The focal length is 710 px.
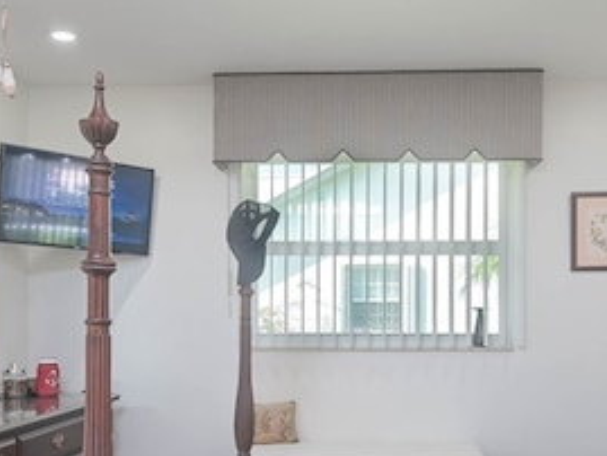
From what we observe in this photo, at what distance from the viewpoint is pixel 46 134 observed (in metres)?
4.32

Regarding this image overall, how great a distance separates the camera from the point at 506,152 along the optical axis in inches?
152

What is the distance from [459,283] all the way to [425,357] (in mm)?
468

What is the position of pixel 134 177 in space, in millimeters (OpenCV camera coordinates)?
(-950, -271, 4119)

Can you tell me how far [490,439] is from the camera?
12.6 feet

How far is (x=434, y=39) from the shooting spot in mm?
3489

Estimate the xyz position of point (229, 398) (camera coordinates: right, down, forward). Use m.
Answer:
(-0.43, 0.99, 4.03)

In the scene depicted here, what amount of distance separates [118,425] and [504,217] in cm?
256

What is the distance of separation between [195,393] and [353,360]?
940 millimetres

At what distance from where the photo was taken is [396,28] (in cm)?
336

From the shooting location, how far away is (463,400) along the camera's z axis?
153 inches

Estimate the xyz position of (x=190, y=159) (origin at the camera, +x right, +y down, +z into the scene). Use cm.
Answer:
(-65, -38, 421)

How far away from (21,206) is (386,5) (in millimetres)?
2134

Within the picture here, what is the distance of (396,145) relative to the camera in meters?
3.91

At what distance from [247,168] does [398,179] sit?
87 cm

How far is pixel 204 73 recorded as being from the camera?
4.04 m

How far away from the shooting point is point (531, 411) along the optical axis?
3.85m

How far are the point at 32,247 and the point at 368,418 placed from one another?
217cm
